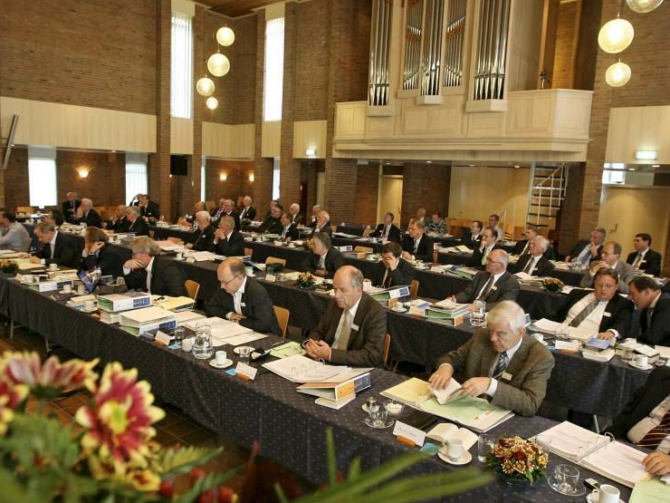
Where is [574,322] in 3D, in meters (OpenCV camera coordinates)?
(2.29, 0.67, 4.95)

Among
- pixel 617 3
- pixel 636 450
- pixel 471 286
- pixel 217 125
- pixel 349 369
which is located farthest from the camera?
pixel 217 125

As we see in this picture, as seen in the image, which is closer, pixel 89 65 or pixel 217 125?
pixel 89 65

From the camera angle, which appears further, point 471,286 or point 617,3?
point 617,3

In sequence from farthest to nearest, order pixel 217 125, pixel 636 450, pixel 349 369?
pixel 217 125
pixel 349 369
pixel 636 450

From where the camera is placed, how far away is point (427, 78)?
1195cm

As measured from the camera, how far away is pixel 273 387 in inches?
121

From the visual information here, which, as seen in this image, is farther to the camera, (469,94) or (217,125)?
(217,125)

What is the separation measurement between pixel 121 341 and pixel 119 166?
1391 cm

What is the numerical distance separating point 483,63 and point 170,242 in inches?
296

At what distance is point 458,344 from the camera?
462 cm

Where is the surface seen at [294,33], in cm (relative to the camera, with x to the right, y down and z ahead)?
(-122, -659, 1522)

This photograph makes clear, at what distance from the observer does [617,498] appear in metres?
2.08

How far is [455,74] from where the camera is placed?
11541mm

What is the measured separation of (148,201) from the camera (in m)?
13.6

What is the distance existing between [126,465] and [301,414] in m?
2.22

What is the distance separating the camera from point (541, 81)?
12518mm

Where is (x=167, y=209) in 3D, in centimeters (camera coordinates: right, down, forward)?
(-531, -132, 1599)

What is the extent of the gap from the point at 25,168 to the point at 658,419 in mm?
15970

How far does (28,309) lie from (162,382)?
2.60 m

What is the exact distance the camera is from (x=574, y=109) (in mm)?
10347

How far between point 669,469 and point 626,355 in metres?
1.84

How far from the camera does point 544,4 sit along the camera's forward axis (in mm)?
12312
